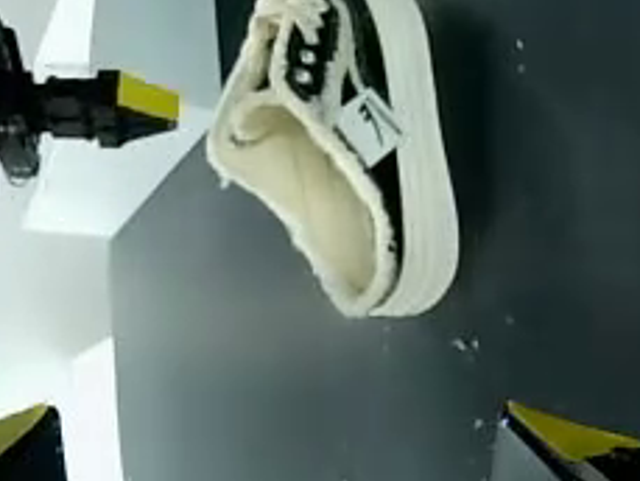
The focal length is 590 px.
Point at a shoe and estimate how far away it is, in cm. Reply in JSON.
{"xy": [325, 127], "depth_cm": 29.8}
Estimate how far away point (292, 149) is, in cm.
34.3
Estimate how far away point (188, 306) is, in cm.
60.1
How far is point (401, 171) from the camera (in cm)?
29.7
